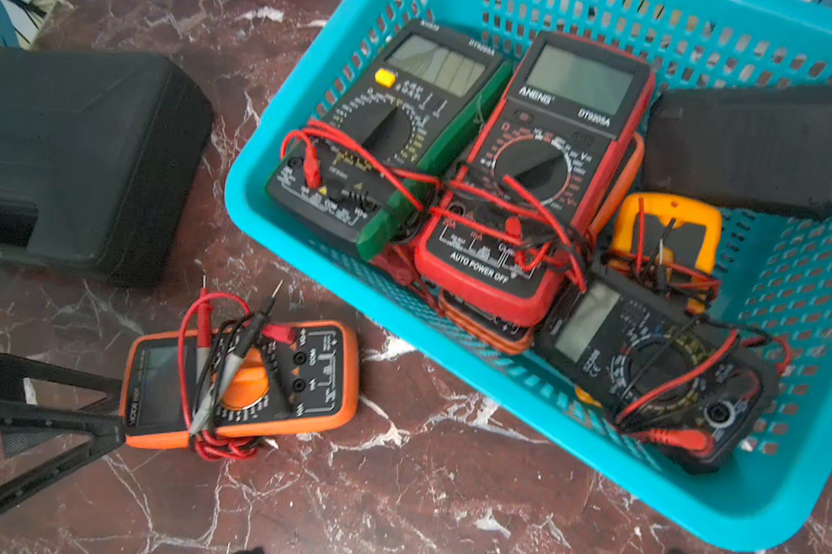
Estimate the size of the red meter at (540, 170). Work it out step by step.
Actual span ≈ 18.7 cm
Endpoints: (467, 302), (609, 46)
Span in pixels = sqrt((609 - 467)^2 + (302 - 46)^2) = 293 px
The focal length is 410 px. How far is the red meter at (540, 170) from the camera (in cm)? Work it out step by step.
Distance = focal length * actual span / span in pixels = 410 * 18.7 / 293 = 26.2 cm
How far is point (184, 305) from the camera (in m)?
0.371
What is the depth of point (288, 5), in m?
0.431
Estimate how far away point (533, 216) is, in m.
0.235
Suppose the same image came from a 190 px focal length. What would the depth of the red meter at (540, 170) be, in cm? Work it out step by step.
Distance = focal length * actual span / span in pixels = 190 * 18.7 / 293 = 12.1 cm
